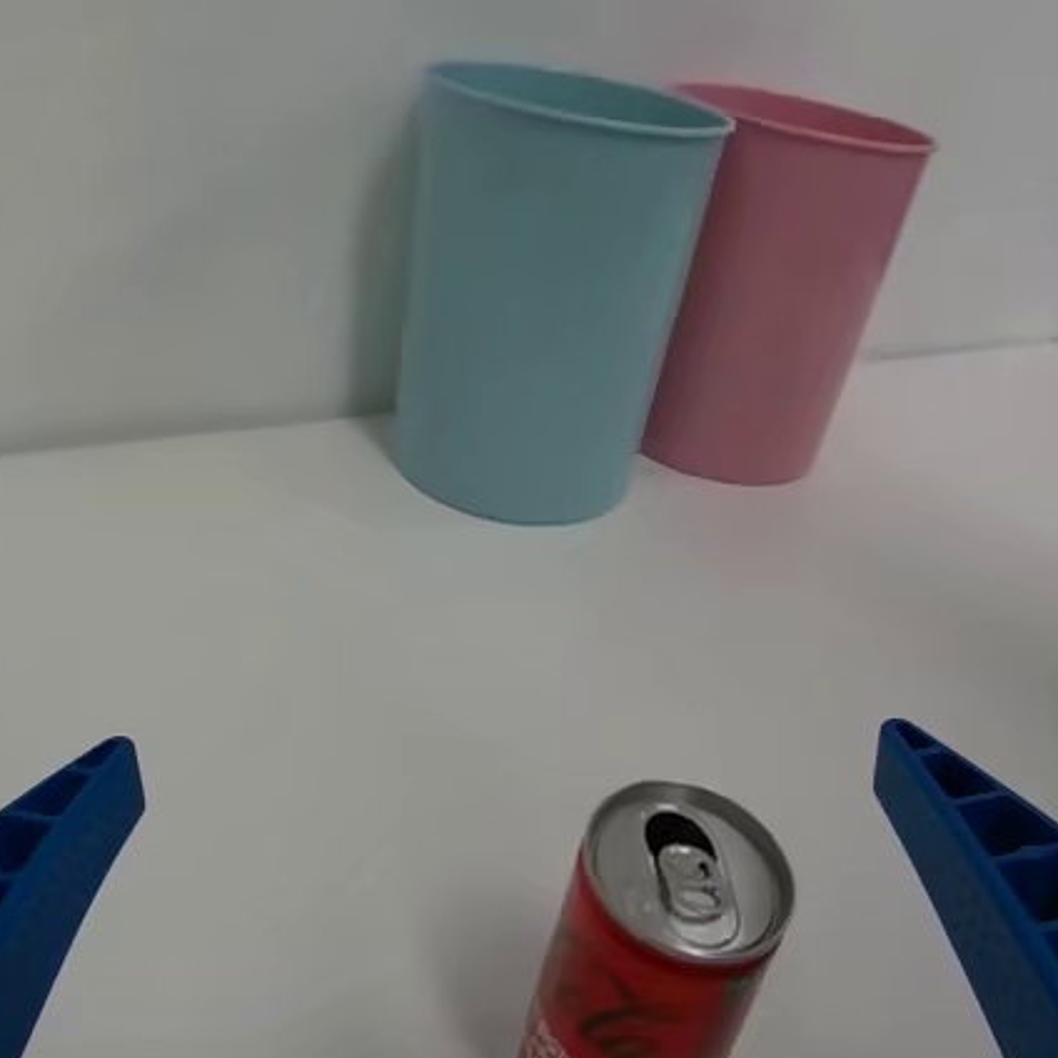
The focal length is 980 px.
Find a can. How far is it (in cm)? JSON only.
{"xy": [652, 1019], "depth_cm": 22.8}
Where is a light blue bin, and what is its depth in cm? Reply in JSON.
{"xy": [545, 293], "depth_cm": 49.2}
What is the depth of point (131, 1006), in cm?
28.8
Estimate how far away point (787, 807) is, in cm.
39.8
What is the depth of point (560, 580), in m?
0.52
